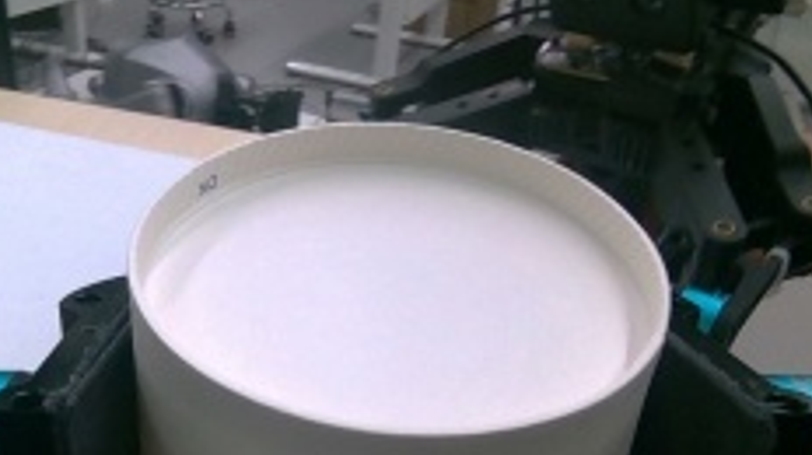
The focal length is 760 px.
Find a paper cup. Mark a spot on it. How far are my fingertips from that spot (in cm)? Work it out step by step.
Where the fingertips would meet: at (365, 371), depth ≈ 11.4 cm
Paper cup: at (400, 288), depth ≈ 8.7 cm
Forward = object depth − fingertip depth = 8.7 − 11.4 = -2.7 cm
Right of the fingertips ≈ 0.2 cm
Down from the fingertips ≈ -1.1 cm
Straight-line distance = √(forward² + right² + down²) = √((-2.7)² + 0.2² + (-1.1)²) = 2.9 cm
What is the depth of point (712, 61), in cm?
20.1
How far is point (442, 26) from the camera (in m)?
3.316
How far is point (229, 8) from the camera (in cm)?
338.2
